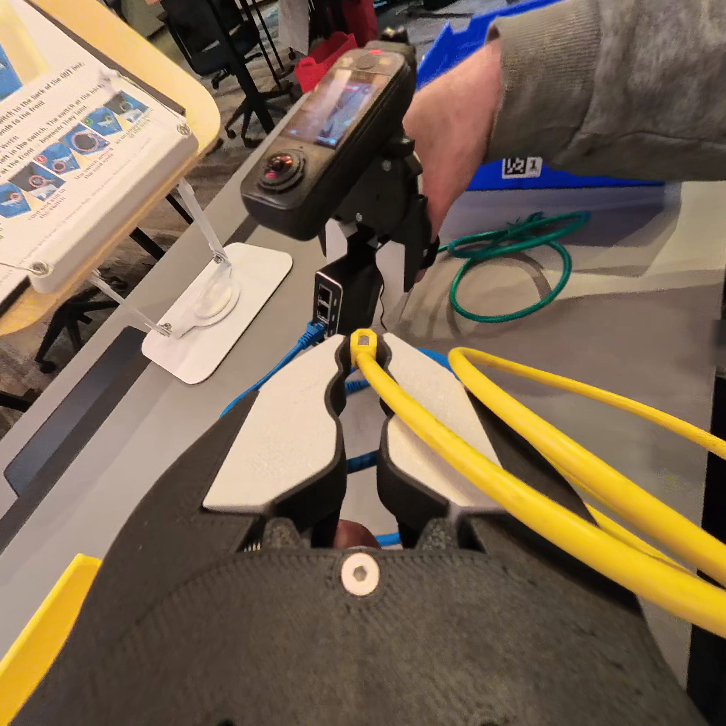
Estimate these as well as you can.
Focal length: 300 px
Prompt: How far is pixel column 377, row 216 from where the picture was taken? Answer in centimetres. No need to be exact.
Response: 21

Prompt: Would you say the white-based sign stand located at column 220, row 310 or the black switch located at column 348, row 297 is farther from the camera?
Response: white-based sign stand

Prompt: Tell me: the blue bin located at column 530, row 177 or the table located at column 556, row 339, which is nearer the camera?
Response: table

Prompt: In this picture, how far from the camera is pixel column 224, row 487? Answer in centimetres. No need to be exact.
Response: 7

